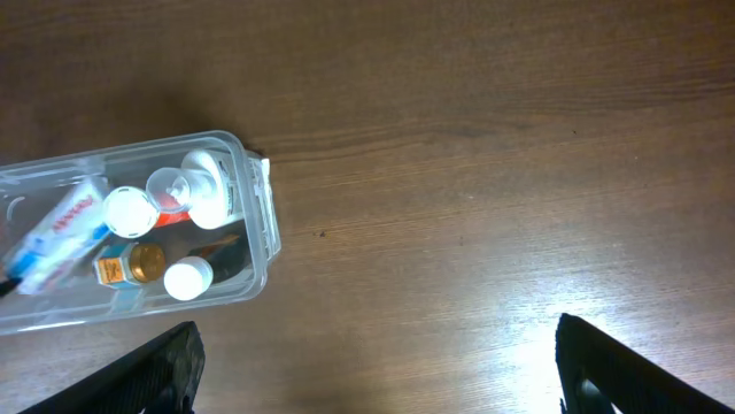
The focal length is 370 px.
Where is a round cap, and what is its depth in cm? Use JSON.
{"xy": [131, 213], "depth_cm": 24.5}
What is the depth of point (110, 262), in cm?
32.6
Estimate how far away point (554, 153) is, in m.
0.370
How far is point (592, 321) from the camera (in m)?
0.383
